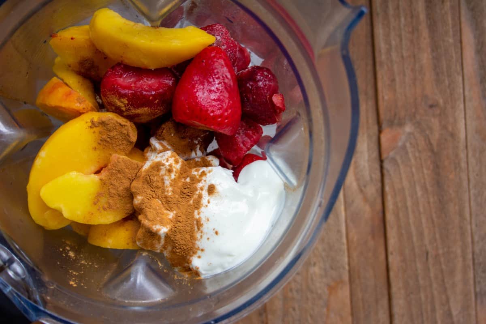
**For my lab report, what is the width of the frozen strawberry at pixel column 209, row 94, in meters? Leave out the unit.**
0.033

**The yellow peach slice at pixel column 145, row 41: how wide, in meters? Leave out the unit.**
0.020

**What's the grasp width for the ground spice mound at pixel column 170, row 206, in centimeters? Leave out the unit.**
3.5

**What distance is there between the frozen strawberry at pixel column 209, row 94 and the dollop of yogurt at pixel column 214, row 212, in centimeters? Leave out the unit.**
6.1

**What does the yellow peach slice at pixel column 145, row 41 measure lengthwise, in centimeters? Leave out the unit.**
6.1

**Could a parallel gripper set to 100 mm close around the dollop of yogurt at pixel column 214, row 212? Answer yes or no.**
Yes

